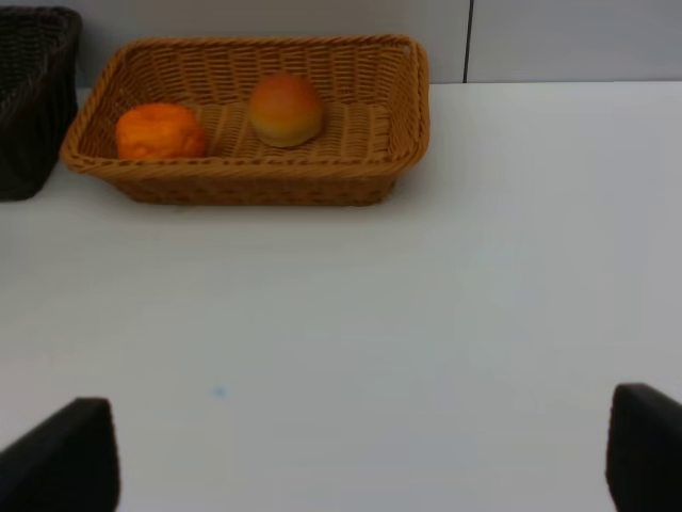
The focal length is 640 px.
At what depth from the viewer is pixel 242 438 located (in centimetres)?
40.5

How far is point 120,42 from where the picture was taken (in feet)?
2.11

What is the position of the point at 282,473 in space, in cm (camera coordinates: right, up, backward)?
(-3.4, -12.7, -38.8)

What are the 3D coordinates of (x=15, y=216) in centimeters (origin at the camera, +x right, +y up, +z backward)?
(-28.1, 3.9, -56.2)

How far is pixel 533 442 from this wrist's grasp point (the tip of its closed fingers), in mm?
304

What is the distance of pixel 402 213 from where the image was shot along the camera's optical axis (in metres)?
0.53

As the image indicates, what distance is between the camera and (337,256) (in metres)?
0.51

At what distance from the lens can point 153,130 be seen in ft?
1.69

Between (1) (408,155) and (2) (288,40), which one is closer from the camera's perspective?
(1) (408,155)

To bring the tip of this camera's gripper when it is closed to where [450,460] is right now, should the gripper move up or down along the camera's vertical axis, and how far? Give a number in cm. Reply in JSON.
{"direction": "down", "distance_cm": 8.8}

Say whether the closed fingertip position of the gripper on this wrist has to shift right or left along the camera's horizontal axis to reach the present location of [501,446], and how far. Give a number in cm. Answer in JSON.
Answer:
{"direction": "right", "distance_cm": 9.3}

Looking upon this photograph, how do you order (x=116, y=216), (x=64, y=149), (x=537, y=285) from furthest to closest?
(x=116, y=216), (x=64, y=149), (x=537, y=285)

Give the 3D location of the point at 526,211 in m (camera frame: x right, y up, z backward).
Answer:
(0.152, 0.040, -0.524)

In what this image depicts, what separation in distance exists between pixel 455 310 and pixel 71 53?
40.7 cm

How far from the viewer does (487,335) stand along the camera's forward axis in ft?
1.46

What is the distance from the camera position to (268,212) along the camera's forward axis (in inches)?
21.45

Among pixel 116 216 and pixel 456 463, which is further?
pixel 116 216

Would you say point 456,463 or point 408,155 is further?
point 408,155

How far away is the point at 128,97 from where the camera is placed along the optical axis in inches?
23.63

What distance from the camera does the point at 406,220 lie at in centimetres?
52.7

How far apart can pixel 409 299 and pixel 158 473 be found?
206 millimetres

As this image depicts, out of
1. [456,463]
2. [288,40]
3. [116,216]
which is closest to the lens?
[456,463]

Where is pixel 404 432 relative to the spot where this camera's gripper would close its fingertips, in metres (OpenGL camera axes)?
(0.036, -0.076, -0.280)

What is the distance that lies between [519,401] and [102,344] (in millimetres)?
290

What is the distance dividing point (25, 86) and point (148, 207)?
0.13 metres

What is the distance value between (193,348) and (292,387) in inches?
3.16

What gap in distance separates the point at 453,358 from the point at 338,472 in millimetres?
109
